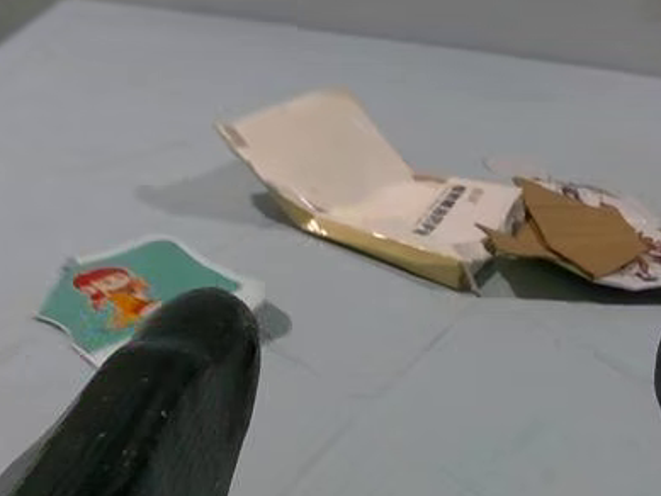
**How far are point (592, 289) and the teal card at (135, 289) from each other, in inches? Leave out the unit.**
8.6

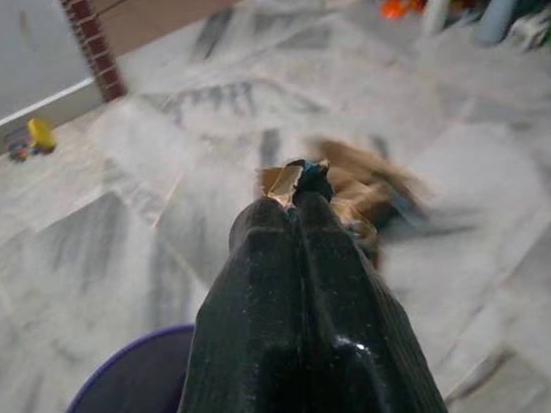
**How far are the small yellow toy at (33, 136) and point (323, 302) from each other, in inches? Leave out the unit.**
44.7

